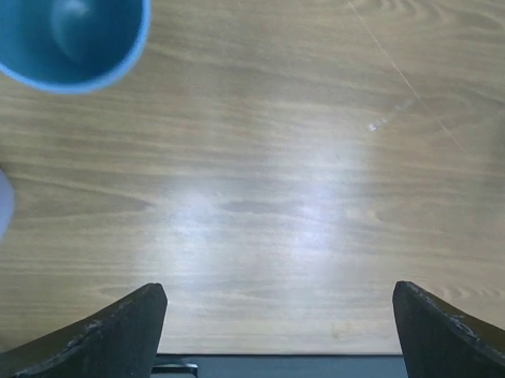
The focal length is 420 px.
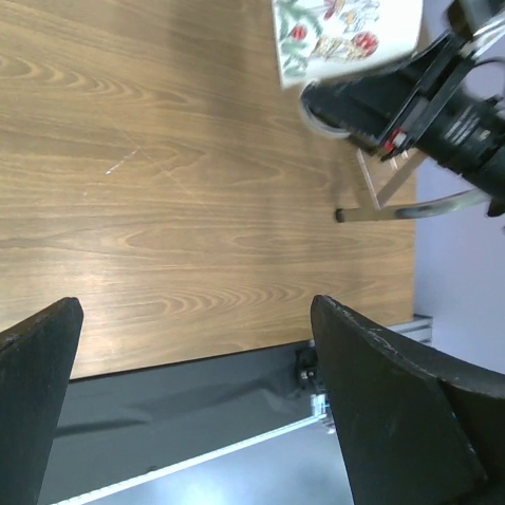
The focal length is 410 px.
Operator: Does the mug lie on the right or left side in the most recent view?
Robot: right
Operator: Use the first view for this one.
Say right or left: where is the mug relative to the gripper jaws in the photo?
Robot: left
